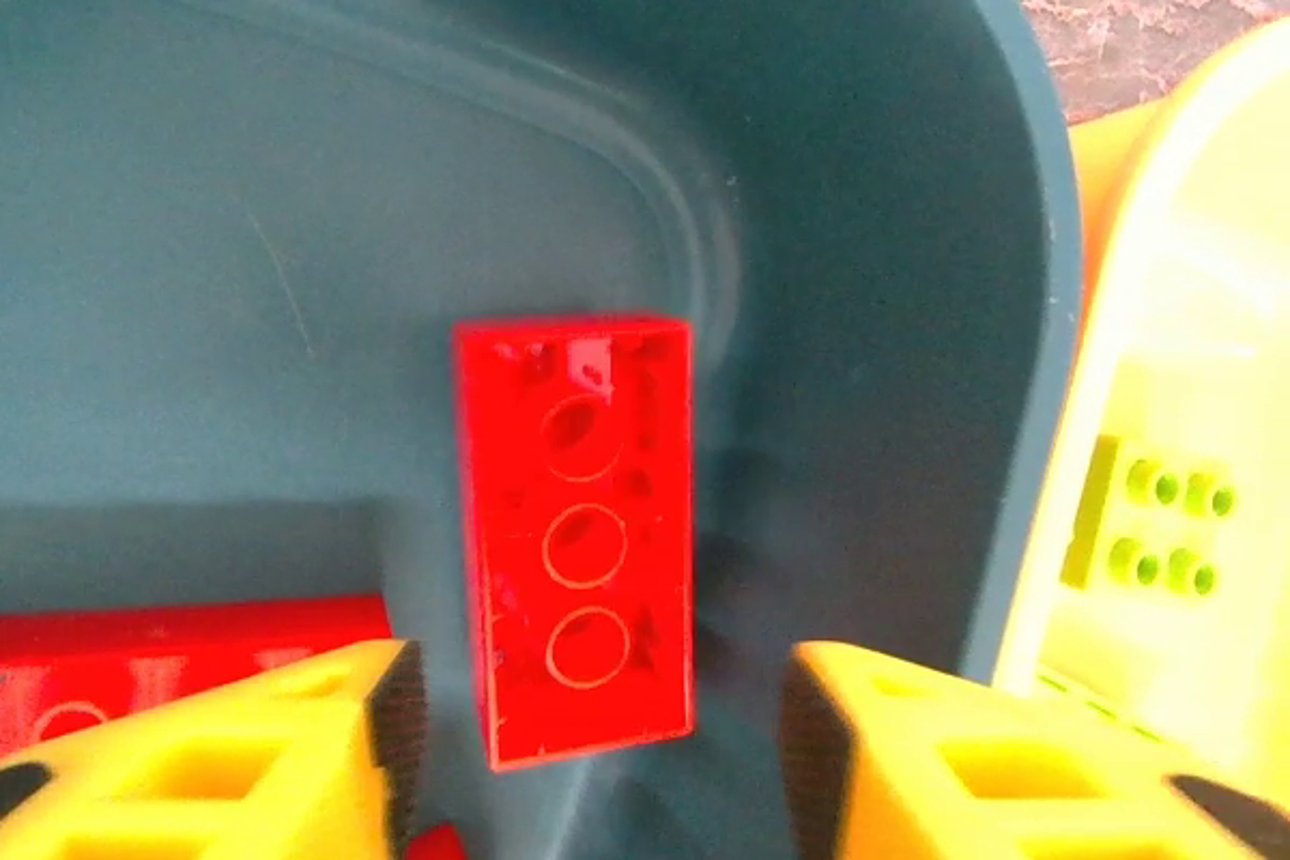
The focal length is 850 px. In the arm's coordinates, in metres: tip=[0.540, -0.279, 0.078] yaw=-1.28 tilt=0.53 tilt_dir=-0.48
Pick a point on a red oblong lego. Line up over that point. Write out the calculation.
Red oblong lego: at (568, 536)
Where the gripper would land: (523, 591)
Offset right in the picture ~ 0.006 m
Offset up in the picture ~ 0.007 m
Picture right, in the arm's axes = (cos(yaw), sin(yaw)) = (cos(-1.28), sin(-1.28)) = (0.287, -0.958)
Picture up, in the arm's axes = (-sin(yaw), cos(yaw)) = (0.958, 0.287)
Move = offset right * picture right + offset up * picture up = 0.006 * (0.287, -0.958) + 0.007 * (0.958, 0.287) = (0.008, -0.004) m
Target = tip + move = (0.540, -0.279) + (0.008, -0.004) = (0.548, -0.283) m
Distance to move = sqrt(0.008**2 + (-0.004)**2) = 0.009 m
Lined up before the move (within 0.02 m)? 0.009 < 0.02, so yes
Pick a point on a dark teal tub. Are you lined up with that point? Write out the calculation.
Dark teal tub: at (925, 278)
Where the gripper would land: (523, 591)
Offset right in the picture ~ 0.050 m
Offset up in the picture ~ 0.044 m
Picture right, in the arm's axes = (cos(yaw), sin(yaw)) = (cos(-1.28), sin(-1.28)) = (0.287, -0.958)
Picture up, in the arm's axes = (-sin(yaw), cos(yaw)) = (0.958, 0.287)
Move = offset right * picture right + offset up * picture up = 0.050 * (0.287, -0.958) + 0.044 * (0.958, 0.287) = (0.057, -0.035) m
Target = tip + move = (0.540, -0.279) + (0.057, -0.035) = (0.597, -0.314) m
Distance to move = sqrt(0.057**2 + (-0.035)**2) = 0.067 m
Lined up (within 0.02 m)? 0.067 >= 0.02, so no
